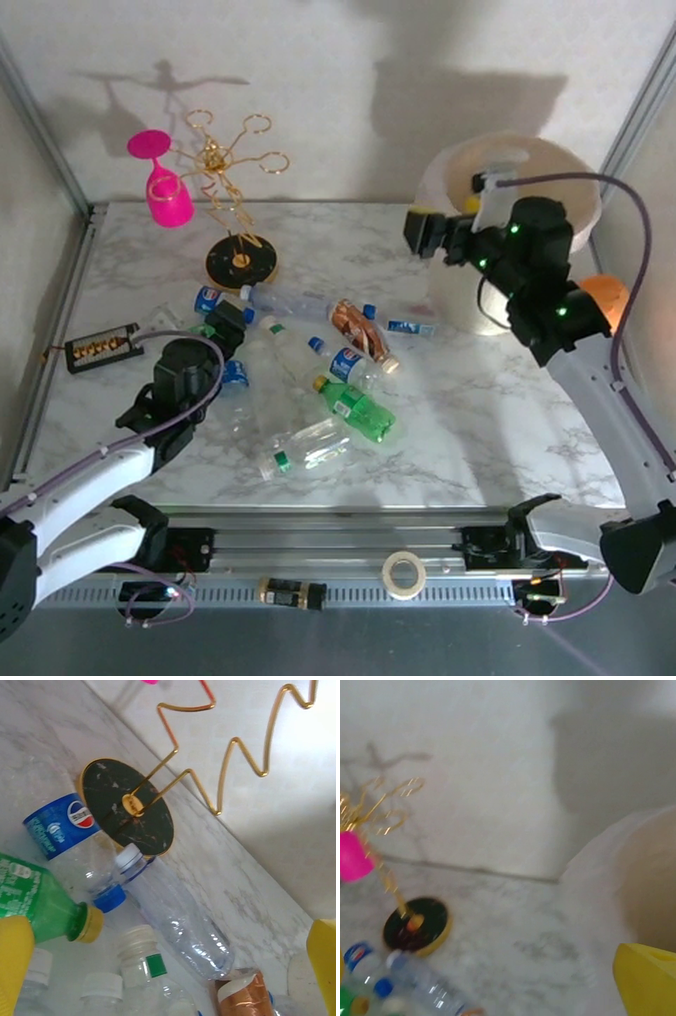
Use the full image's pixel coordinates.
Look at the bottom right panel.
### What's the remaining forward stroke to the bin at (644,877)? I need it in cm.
16.4 centimeters.

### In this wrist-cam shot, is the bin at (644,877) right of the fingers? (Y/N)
Y.

